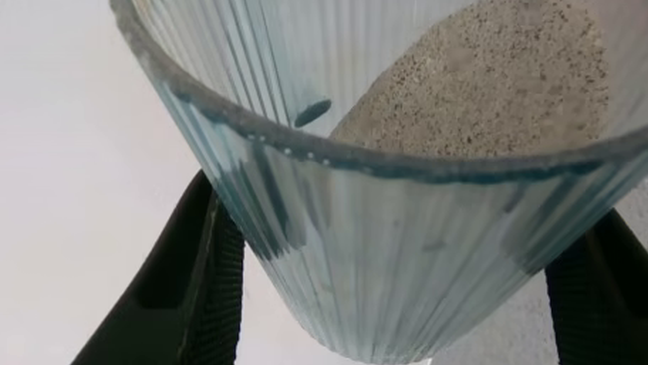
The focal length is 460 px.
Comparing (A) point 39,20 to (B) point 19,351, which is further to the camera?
(B) point 19,351

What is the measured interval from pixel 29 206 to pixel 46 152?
0.057 m

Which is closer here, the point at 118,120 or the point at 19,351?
the point at 118,120

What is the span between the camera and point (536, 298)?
0.366 meters

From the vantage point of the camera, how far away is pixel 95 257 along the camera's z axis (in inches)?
17.18

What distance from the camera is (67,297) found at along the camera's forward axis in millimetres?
458

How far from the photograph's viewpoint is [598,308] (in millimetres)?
81

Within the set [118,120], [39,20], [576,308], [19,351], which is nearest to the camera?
[576,308]

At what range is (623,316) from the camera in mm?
74

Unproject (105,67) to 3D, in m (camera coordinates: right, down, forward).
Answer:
(-0.154, -0.082, 0.334)

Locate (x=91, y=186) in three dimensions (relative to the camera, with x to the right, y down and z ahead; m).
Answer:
(-0.191, 0.004, 0.389)

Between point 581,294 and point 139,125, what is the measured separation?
0.347 metres

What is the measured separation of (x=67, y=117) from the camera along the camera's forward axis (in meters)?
0.349

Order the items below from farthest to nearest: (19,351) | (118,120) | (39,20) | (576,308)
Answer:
(19,351), (118,120), (39,20), (576,308)

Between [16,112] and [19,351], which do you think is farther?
[19,351]

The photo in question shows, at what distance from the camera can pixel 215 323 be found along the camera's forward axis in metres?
0.088

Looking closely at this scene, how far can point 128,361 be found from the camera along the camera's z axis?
71 millimetres

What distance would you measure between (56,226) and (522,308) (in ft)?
1.347

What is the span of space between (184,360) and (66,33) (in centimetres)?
31.0

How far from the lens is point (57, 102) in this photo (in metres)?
0.341

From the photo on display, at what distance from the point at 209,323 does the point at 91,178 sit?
0.345 m

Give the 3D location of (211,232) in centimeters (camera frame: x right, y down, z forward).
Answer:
(-2.2, 1.0, 9.1)
